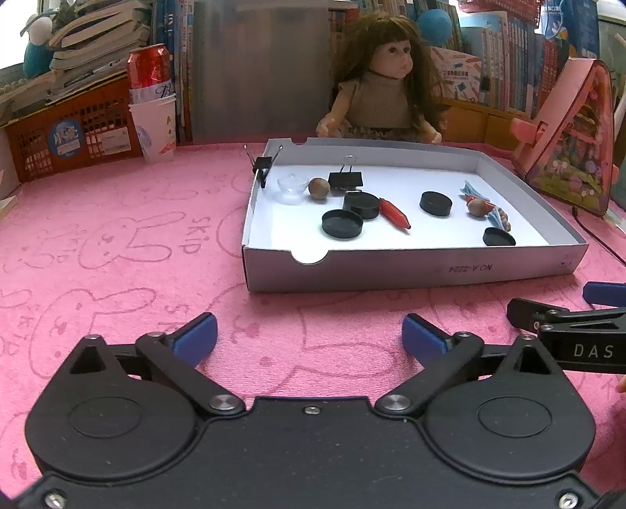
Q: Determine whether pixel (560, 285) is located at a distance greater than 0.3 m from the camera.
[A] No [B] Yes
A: A
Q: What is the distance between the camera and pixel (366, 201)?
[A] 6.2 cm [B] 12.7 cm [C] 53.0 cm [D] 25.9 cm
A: D
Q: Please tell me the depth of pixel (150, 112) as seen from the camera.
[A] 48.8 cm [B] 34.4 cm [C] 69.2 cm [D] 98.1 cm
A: B
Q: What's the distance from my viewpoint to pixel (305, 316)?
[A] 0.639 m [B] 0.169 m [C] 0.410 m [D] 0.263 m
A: B
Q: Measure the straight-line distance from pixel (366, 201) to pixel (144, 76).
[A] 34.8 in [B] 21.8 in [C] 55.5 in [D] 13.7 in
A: D
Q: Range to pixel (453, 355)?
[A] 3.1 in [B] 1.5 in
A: A
